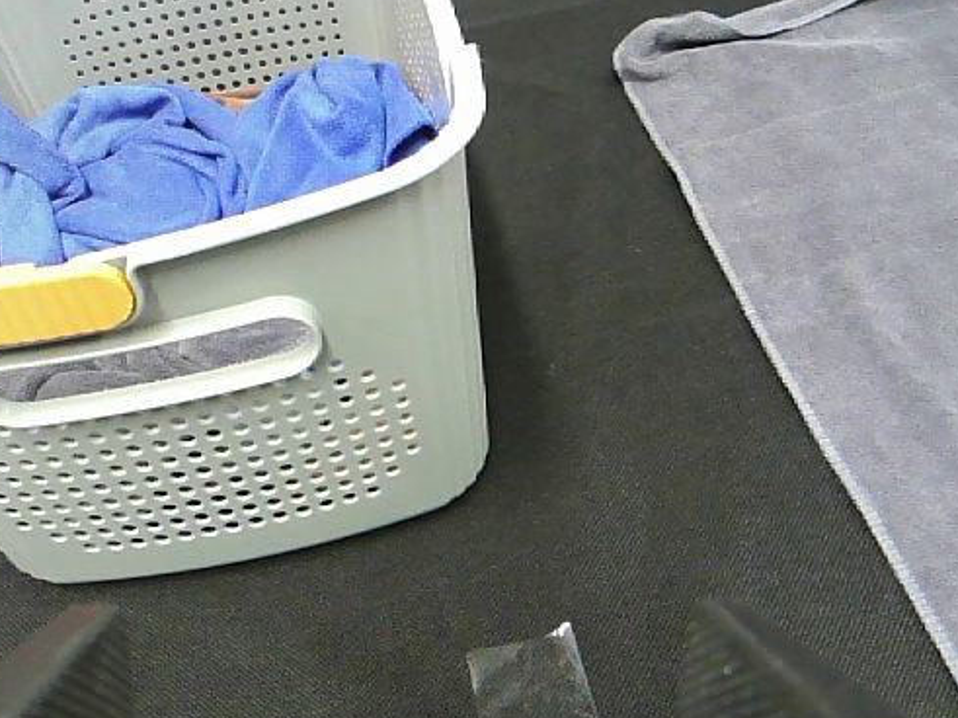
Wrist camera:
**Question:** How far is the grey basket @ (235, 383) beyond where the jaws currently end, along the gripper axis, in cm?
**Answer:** About 21.3 centimeters

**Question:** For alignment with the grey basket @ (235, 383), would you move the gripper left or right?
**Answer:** Left

